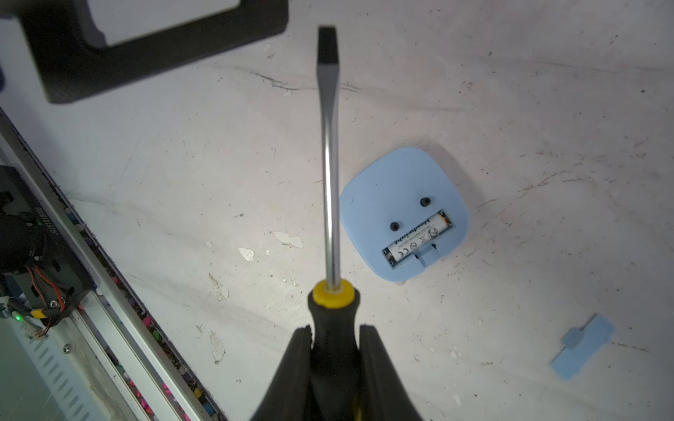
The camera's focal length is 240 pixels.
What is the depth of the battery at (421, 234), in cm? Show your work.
Real span ~ 5.6 cm
Edges: (387, 259), (447, 216)
Apparent span = sqrt((447 - 387)**2 + (259 - 216)**2) = 74 px
Distance = focal length * real span / apparent span = 240 * 5.6 / 74 = 18.2 cm
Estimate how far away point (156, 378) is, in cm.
26.3
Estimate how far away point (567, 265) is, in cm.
20.2
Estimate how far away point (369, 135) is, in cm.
23.5
